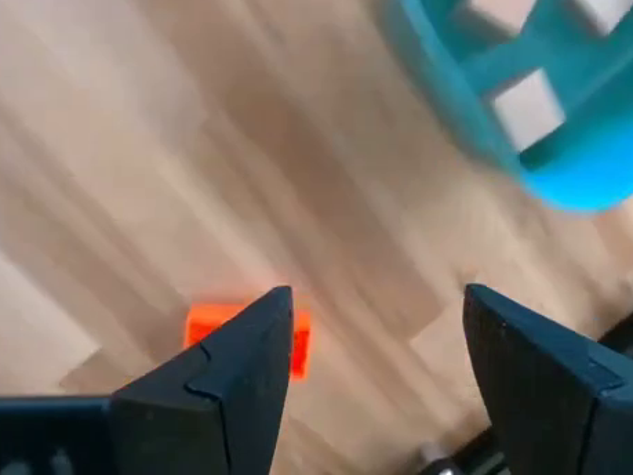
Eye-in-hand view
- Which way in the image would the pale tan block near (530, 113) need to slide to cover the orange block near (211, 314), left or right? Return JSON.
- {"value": "left"}
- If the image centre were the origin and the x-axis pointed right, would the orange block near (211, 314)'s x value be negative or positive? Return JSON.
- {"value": "negative"}
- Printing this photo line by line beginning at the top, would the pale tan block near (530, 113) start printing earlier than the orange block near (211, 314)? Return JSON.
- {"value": "yes"}
